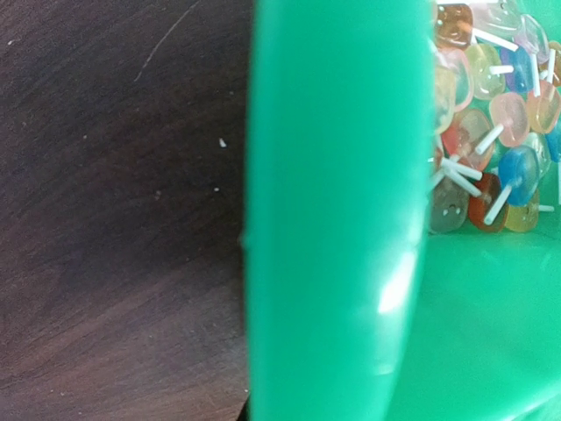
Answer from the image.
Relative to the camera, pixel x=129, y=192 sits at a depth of 0.128 m.
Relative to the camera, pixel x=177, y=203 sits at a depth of 0.133 m.
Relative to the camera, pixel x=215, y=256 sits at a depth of 0.140 m.
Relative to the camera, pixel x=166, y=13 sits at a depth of 0.113 m.
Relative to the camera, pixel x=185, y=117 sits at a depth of 0.126 m.
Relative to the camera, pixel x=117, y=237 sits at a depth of 0.131 m.
